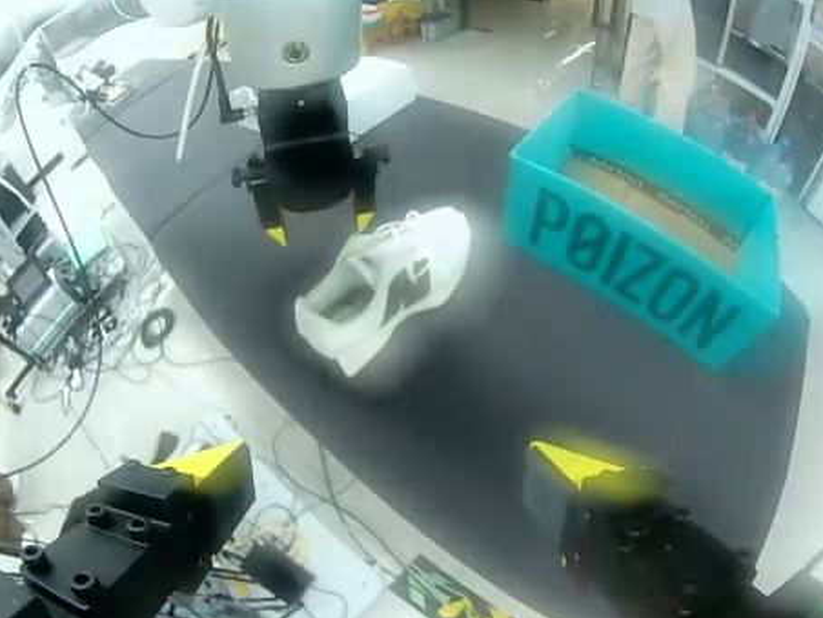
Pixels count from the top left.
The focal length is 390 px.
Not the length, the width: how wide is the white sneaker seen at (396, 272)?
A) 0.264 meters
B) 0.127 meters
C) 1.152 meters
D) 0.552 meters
B)
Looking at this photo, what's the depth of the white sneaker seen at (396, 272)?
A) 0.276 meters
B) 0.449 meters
B)
